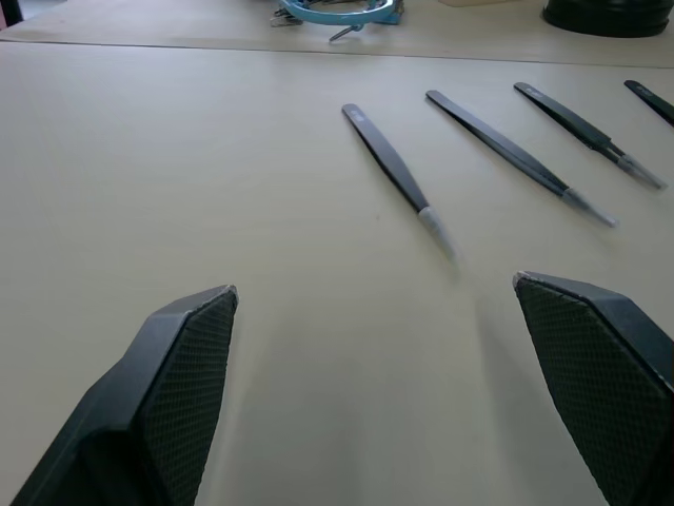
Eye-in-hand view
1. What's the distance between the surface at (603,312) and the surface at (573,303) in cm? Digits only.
0.7
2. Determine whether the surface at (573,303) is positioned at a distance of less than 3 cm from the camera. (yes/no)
No.
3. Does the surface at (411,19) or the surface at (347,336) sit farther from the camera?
surface at (411,19)
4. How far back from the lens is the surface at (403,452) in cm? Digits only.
9.4
